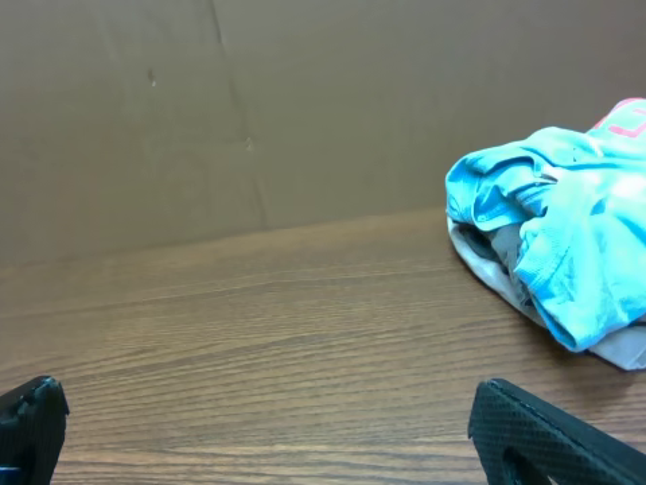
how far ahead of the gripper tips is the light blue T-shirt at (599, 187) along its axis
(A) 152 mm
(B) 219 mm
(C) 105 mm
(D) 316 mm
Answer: (B)
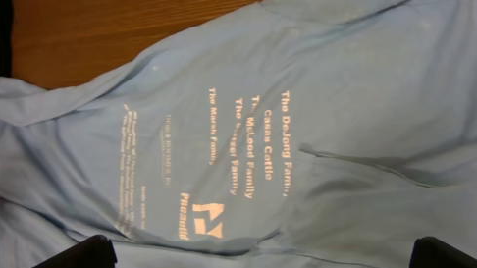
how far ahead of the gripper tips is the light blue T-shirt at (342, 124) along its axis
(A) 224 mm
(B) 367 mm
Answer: (A)
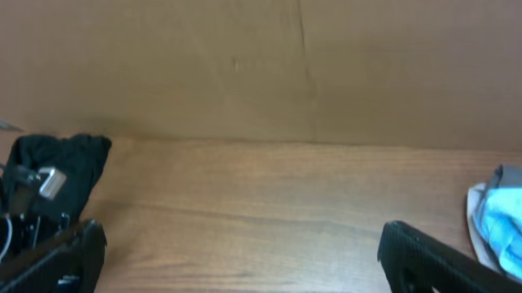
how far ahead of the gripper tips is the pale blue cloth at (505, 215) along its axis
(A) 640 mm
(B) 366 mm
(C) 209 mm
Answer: (C)
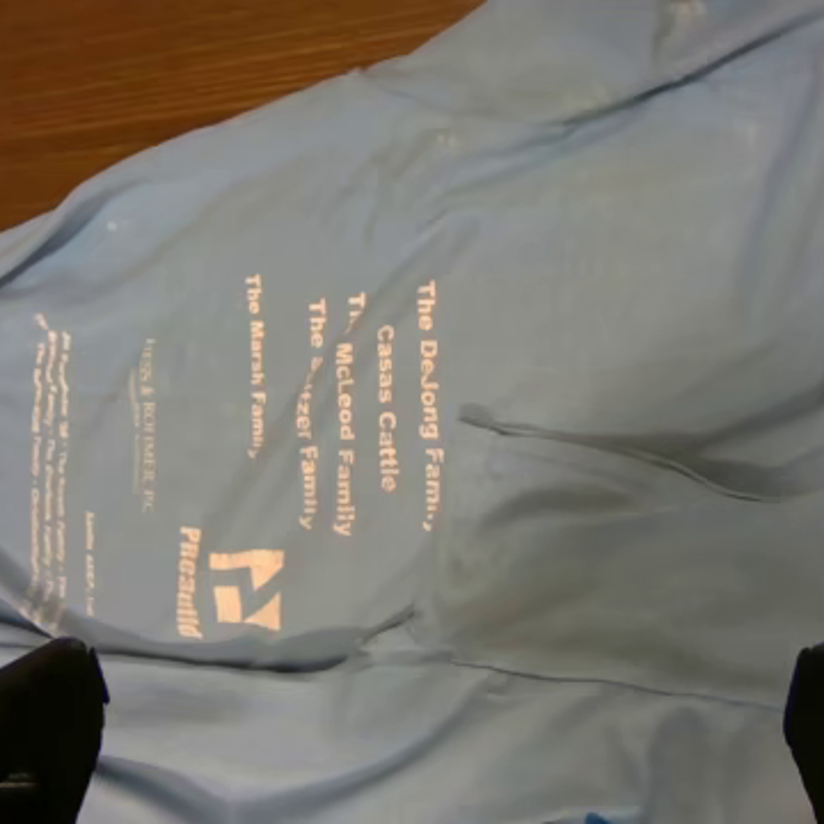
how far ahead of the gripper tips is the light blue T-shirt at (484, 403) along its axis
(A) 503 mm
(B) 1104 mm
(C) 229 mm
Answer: (C)
